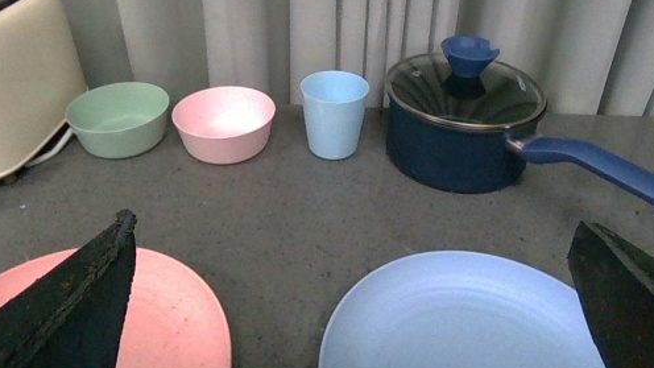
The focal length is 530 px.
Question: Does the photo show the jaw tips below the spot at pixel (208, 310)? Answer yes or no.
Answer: no

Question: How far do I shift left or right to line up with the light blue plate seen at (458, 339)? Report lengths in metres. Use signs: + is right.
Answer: 0.10

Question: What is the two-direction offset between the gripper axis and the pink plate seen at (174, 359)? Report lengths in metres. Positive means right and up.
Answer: -0.10, -0.26

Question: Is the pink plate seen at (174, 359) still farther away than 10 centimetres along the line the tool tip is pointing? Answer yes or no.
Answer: yes

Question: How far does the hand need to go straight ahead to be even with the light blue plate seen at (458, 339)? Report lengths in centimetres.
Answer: 18

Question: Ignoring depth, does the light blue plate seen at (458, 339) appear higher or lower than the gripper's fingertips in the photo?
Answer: lower

